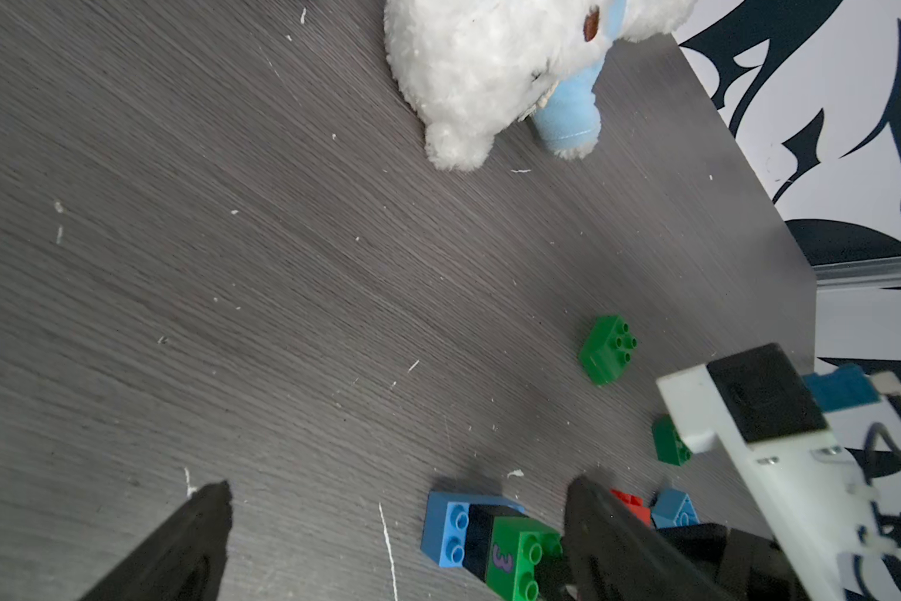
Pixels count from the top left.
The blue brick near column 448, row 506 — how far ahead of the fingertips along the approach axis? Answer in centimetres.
8.3 cm.
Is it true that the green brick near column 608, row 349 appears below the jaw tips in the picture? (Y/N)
N.
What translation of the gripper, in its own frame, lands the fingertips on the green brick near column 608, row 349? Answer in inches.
6.8 in to the right / 4.0 in down / 7.9 in forward.
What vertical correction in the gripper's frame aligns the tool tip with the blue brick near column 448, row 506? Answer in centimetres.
11.7 cm down.
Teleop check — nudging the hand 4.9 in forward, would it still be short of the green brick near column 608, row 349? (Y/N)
Y.
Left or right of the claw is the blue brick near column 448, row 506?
Right.
